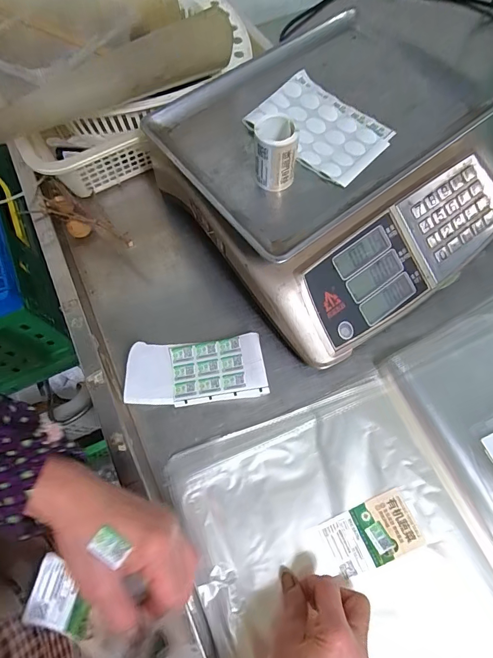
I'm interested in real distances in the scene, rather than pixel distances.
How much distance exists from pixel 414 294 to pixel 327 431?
7.29 inches

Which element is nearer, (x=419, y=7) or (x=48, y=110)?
(x=48, y=110)

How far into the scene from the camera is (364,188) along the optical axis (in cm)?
40.3

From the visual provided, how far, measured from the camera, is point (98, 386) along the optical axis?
414mm

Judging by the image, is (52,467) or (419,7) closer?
(52,467)

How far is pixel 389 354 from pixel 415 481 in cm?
13.6

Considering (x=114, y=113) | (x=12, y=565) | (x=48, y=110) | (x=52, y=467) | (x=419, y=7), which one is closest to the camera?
(x=52, y=467)

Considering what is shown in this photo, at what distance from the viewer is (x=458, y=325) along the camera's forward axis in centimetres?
46.1

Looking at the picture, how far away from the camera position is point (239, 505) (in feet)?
1.294

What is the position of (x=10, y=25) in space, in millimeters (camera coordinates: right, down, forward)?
(-287, -368, 475)

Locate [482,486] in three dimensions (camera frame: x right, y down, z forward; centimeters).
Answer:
(23.3, 15.5, 38.5)

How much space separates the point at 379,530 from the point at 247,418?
0.169 metres

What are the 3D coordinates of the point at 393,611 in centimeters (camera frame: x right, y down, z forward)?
(13.5, 26.0, 35.9)

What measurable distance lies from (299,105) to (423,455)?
414mm

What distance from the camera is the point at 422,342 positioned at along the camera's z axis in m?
0.445

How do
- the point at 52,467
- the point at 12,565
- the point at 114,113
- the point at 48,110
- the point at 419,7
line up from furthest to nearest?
the point at 419,7, the point at 114,113, the point at 48,110, the point at 12,565, the point at 52,467

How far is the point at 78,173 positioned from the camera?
0.482m

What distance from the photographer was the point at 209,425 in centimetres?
42.8

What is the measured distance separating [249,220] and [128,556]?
1.027ft

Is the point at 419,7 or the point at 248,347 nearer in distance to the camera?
the point at 248,347

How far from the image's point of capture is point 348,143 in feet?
1.430

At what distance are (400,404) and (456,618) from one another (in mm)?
193

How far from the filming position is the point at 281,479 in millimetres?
403
